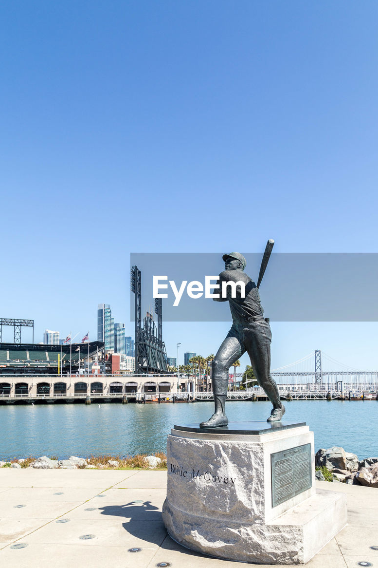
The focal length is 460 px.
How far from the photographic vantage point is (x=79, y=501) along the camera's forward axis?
8571 millimetres

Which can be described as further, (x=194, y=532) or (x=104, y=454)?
(x=104, y=454)

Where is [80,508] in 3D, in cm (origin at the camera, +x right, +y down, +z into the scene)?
(-190, 395, 798)

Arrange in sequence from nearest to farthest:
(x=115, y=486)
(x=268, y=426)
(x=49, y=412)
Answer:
(x=268, y=426) → (x=115, y=486) → (x=49, y=412)

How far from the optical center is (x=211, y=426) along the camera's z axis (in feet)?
20.8

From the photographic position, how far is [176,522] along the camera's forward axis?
606 cm

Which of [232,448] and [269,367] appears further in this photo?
[269,367]

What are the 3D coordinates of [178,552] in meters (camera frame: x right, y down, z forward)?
(-0.13, 3.40, 5.73)

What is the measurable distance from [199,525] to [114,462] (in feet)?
30.7

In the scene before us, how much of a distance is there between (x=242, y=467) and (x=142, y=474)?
6490mm

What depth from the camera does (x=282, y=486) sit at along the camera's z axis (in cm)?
595

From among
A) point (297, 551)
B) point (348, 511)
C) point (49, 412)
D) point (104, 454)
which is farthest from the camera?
point (49, 412)

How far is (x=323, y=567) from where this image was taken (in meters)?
5.17

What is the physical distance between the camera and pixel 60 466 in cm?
1344

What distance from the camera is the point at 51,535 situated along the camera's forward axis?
6.42 meters

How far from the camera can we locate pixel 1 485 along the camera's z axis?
33.4 ft

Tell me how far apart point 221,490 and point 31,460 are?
37.6 ft

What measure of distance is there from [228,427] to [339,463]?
868 centimetres

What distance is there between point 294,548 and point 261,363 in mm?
2601

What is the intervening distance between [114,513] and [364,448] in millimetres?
23229

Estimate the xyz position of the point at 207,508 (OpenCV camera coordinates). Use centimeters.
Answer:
(23, 283, 571)

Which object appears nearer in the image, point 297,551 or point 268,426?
point 297,551

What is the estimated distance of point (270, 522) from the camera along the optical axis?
5.49m
